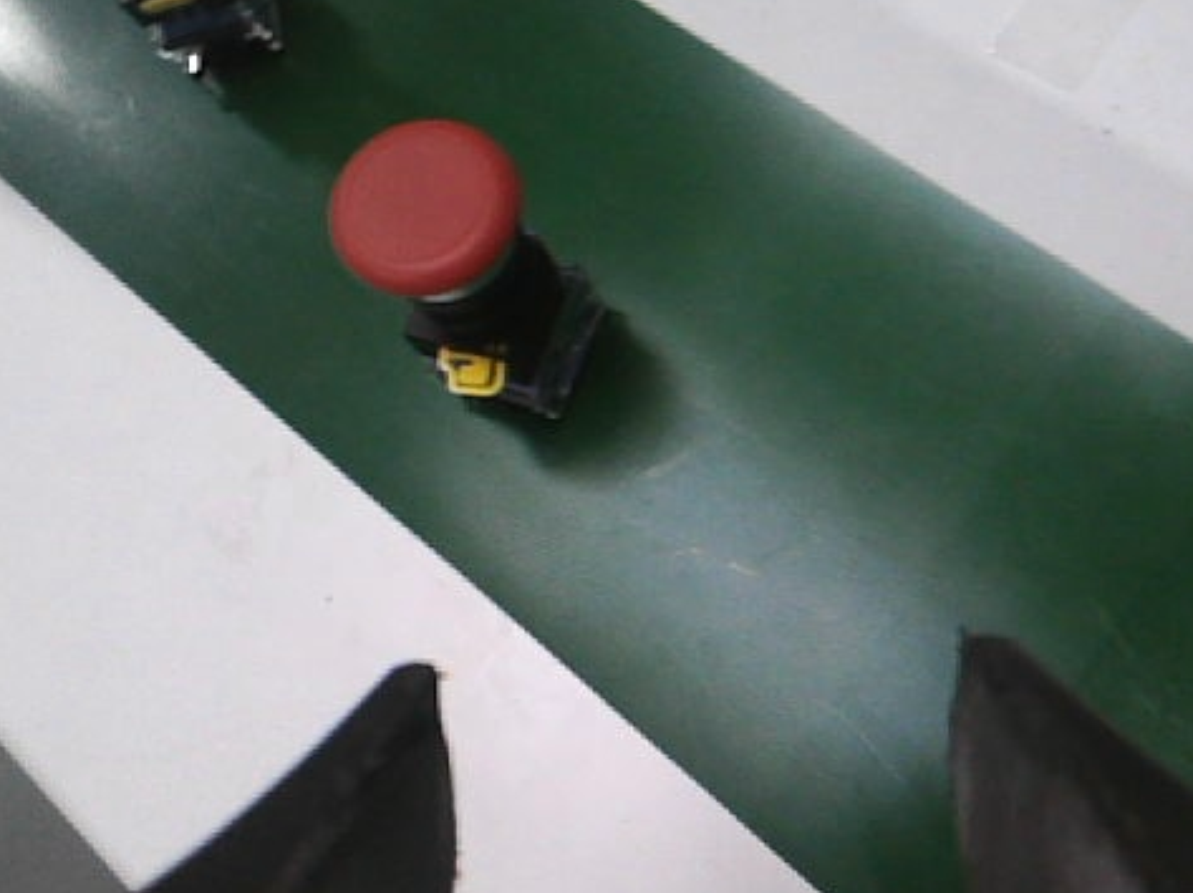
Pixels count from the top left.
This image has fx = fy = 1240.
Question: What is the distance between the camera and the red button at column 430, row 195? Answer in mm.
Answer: 238 mm

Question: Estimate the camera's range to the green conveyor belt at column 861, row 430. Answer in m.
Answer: 0.286 m

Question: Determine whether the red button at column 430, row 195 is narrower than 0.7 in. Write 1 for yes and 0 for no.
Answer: 0

